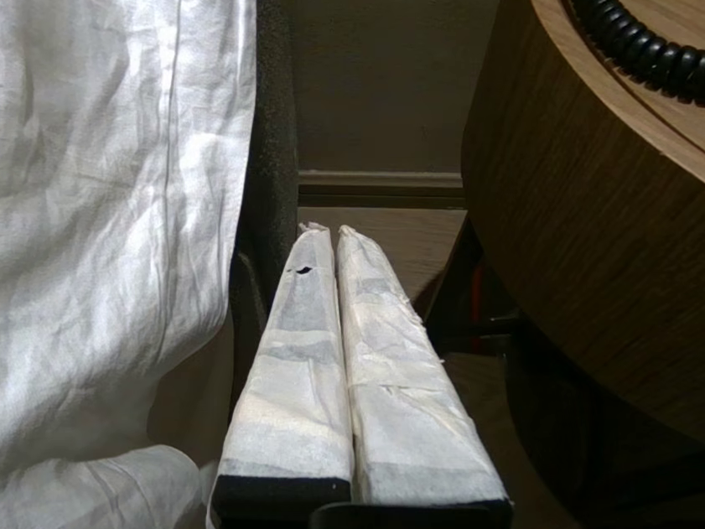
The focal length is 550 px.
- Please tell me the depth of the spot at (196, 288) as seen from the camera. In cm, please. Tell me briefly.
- Depth: 23.5 cm.
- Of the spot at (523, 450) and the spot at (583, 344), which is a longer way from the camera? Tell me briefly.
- The spot at (523, 450) is more distant.
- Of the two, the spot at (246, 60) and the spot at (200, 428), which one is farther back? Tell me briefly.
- The spot at (200, 428) is farther.
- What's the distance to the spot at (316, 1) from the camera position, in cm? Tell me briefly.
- Somewhere near 62.7 cm.
